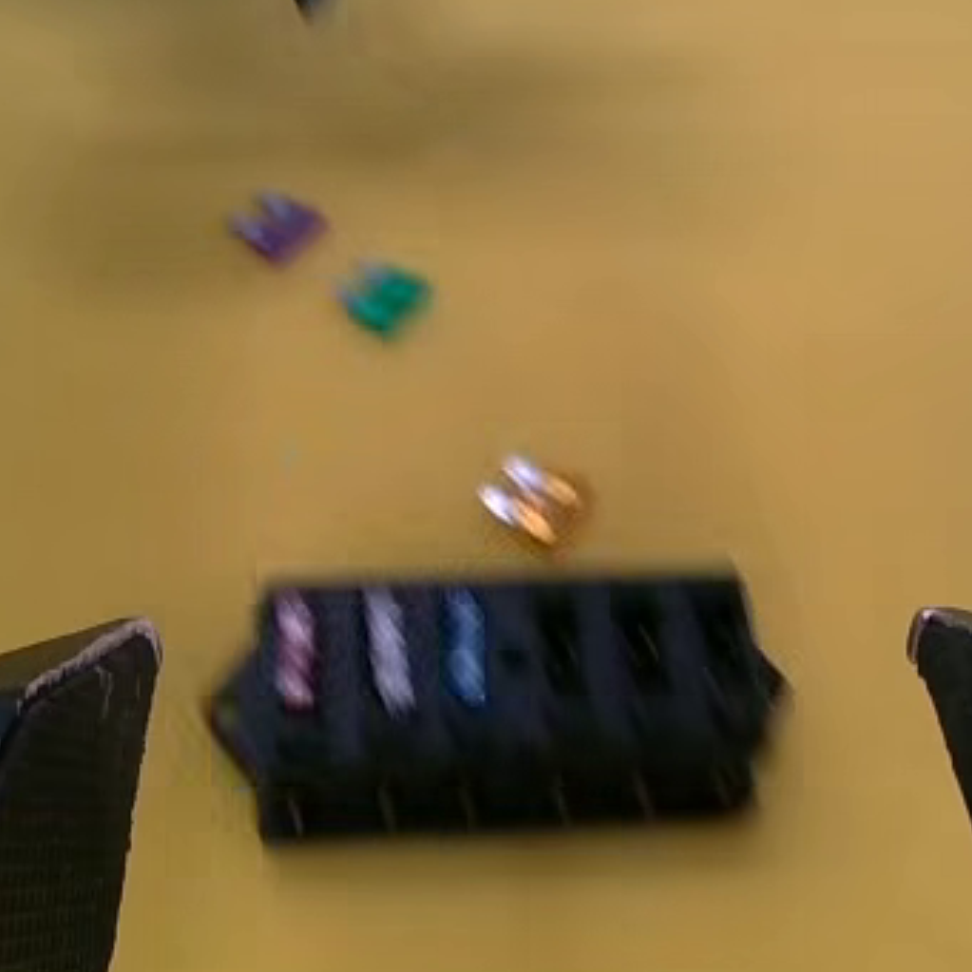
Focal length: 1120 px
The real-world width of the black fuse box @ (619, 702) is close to 44 mm.
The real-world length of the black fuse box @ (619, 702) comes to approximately 103 mm.
